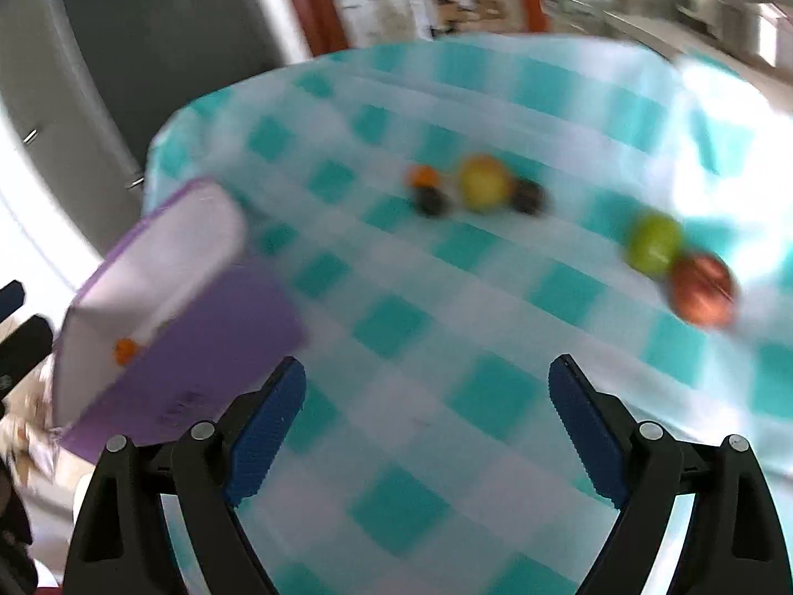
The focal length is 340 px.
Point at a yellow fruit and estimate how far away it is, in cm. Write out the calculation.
Pixel: (485, 181)
Edges: (460, 188), (511, 176)
Span in the image = √((511 − 460)² + (188 − 176)²) = 52 px
True span ≈ 5.4 cm
Distance = focal length × true span ÷ span in the image = 340 × 5.4 ÷ 52 = 35.3 cm
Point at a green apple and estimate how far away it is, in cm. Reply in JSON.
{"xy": [658, 236], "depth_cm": 24.3}
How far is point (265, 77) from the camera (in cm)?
38.8
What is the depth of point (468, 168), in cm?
34.7
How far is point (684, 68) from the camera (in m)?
0.202
